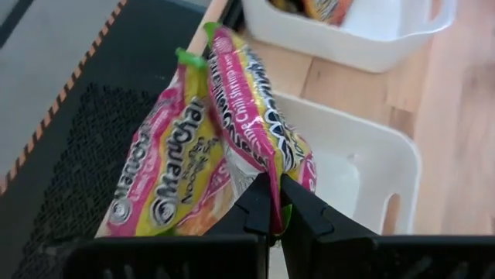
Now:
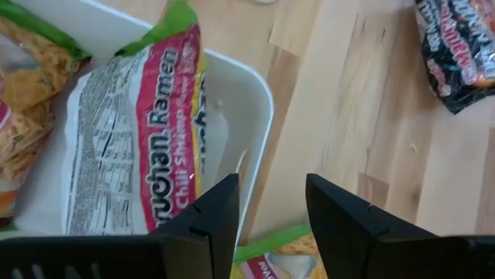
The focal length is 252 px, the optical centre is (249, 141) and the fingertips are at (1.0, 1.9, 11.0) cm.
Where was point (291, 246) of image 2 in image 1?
out of view
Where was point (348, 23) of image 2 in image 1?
[456, 81]
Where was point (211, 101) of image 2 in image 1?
[345, 154]
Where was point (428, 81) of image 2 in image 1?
out of view
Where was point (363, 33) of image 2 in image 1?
[474, 87]
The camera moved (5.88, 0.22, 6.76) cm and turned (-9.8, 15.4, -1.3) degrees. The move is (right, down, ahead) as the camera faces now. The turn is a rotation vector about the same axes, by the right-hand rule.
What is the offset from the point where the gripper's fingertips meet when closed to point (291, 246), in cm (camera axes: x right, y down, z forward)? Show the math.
Same point in image 1: out of view, so can't triangulate
Estimated depth ≈ 19.4 cm
Right of the camera = (x - centre x) * depth / focal length = (291 - 249) * 19.4 / 252 = 3.2 cm
Down from the camera = (y - centre y) * depth / focal length = (246 - 141) * 19.4 / 252 = 8.1 cm
From the fingertips = (right, down, depth) - fingertips = (3.2, 8.1, 19.4) - (1.0, 1.9, 11.0) = (2.2, 6.2, 8.4) cm
Between the fingers? no
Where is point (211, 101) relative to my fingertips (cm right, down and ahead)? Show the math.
Same point in image 1: (345, 154)
Lens distortion: small
Corrected for the turn = (345, 154) rotated by (9.8, -15.4, 1.3) degrees = (273, 112)
Disparity in x = 273 - 211 = 62 px
Pixels from centre = 273 - 249 = 24 px
Depth = (focal length * move right - pixels from centre * move ahead) / disparity = (252 * 5.88 - 24 * 6.76) / 62 = (1481.76 - 162.24) / 62 = 1319.52 / 62 = 21.3 cm
Right of the camera = (x - centre x) * depth / focal length = (211 - 249) * 21.3 / 252 = -3.2 cm
Down from the camera = (y - centre y) * depth / focal length = (101 - 141) * 21.3 / 252 = -3.4 cm
From the fingertips = (right, down, depth) - fingertips = (-3.2, -3.4, 21.3) - (1.0, 1.9, 11.0) = (-4.2, -5.3, 10.3) cm
Between the fingers? no
